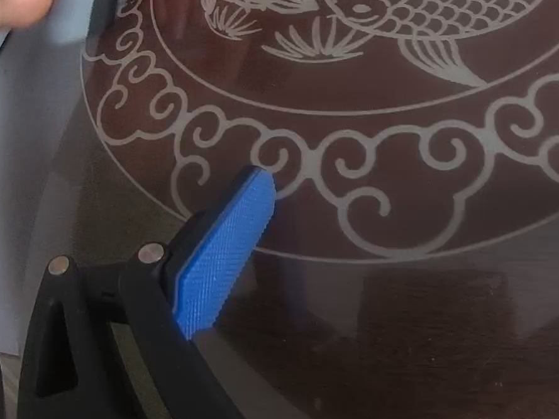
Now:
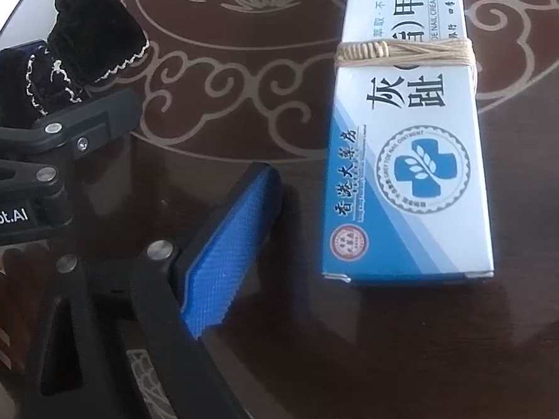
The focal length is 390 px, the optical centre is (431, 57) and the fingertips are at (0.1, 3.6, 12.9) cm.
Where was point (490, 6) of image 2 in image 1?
out of view
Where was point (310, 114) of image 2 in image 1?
[390, 206]
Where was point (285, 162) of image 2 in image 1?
[363, 262]
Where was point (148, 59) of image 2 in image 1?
[175, 111]
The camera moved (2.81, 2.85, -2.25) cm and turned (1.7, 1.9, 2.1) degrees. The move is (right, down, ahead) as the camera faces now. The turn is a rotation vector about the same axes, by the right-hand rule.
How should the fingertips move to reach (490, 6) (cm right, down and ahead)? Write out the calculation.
In image 1: out of view, so can't triangulate
Depth ~ 16.4 cm
Right of the camera = (x - centre x) * depth / focal length = (490 - 431) * 16.4 / 390 = 2.5 cm
Down from the camera = (y - centre y) * depth / focal length = (6 - 57) * 16.4 / 390 = -2.1 cm
Offset = (right, down, depth) - fingertips = (2.5, -2.1, 16.4) - (0.1, 3.6, 12.9) = (2.4, -5.7, 3.5) cm
Between the fingers? no
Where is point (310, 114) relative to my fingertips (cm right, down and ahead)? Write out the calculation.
In image 1: (390, 206)
Lens distortion: small
Corrected for the turn = (390, 206) rotated by (-1.7, -1.9, -2.1) degrees = (382, 222)
Disparity in y = 222 - 114 = 108 px
Pixels from centre = 222 - 57 = 165 px
Depth = (focal length * move down - pixels from centre * move ahead) / disparity = (390 * 2.85 - 165 * (-2.25)) / 108 = (1111.5 - (-371.25)) / 108 = 1482.75 / 108 = 13.7 cm
Right of the camera ~ -4.4 cm
Down from the camera ~ 2.1 cm
Offset = (right, down, depth) - fingertips = (-4.4, 2.1, 13.7) - (0.1, 3.6, 12.9) = (-4.5, -1.5, 0.8) cm
Between the fingers? maybe
